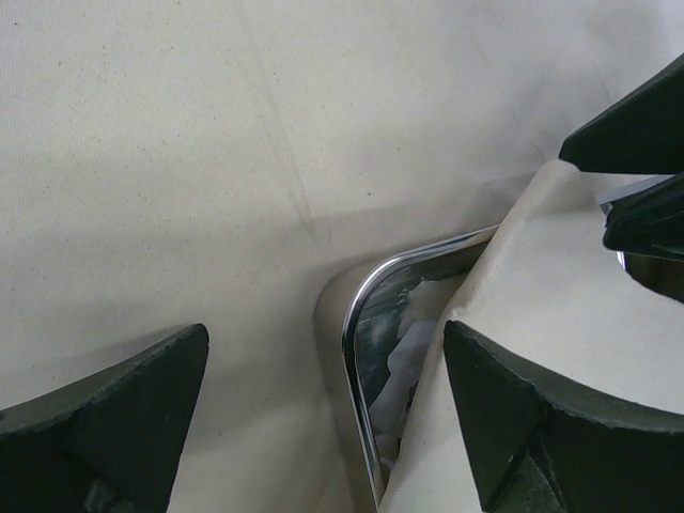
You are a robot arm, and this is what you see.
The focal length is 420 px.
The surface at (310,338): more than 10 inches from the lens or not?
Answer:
No
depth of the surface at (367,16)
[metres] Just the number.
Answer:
0.184
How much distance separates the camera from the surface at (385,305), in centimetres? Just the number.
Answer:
18.3
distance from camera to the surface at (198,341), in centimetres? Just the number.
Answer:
13.7
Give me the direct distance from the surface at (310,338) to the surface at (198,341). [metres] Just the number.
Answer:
0.051
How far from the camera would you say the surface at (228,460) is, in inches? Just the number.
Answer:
6.3
